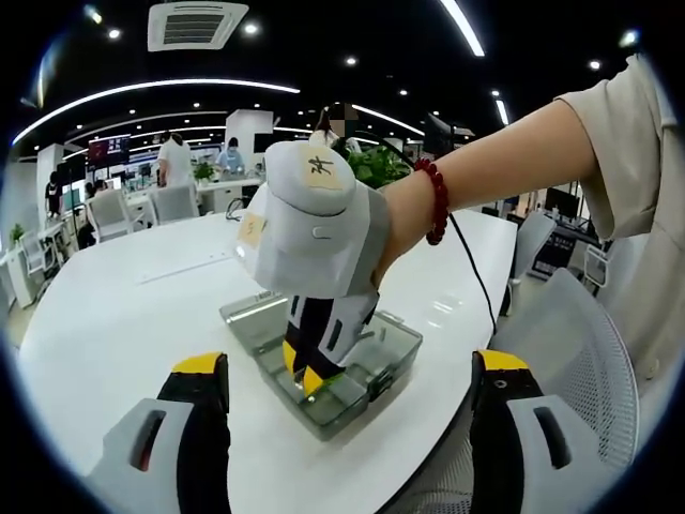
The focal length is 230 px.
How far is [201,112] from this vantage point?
3.75 metres

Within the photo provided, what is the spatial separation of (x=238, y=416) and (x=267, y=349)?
8.5 cm

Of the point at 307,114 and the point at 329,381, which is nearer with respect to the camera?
the point at 329,381

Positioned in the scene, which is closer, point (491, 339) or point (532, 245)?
point (491, 339)

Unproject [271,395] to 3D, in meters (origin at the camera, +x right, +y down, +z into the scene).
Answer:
(-0.083, 0.151, 0.200)

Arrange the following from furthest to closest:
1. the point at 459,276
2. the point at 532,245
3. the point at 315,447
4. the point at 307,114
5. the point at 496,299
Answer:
the point at 307,114
the point at 532,245
the point at 459,276
the point at 496,299
the point at 315,447

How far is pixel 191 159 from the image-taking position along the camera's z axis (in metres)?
1.74

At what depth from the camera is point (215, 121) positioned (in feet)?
14.35

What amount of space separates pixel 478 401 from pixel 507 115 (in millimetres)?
5752

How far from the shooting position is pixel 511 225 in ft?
4.19

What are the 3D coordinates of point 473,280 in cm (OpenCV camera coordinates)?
(30.3, 5.8, 48.4)

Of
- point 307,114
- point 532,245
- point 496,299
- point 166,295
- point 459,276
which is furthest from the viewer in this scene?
point 307,114

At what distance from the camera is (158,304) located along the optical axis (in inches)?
11.94

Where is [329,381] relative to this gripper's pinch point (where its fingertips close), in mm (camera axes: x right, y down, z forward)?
(-19, 43, 47)

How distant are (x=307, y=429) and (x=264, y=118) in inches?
233.91

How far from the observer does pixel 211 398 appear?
0.06m

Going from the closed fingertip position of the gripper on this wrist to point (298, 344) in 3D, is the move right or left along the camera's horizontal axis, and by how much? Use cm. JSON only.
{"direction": "left", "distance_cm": 4.6}

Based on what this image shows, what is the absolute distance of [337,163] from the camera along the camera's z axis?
90mm

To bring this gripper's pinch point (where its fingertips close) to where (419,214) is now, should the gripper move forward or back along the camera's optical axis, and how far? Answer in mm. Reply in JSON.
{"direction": "forward", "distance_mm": 19}

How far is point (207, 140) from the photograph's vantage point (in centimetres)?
462.8

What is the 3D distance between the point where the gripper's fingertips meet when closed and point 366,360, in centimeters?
16.4

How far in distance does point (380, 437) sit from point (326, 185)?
0.722ft

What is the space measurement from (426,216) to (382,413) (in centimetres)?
19.6

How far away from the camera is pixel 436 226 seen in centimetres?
14.6

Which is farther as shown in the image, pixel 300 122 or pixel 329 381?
pixel 300 122

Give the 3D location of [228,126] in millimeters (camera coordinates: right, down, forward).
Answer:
(-2914, -3145, 4284)
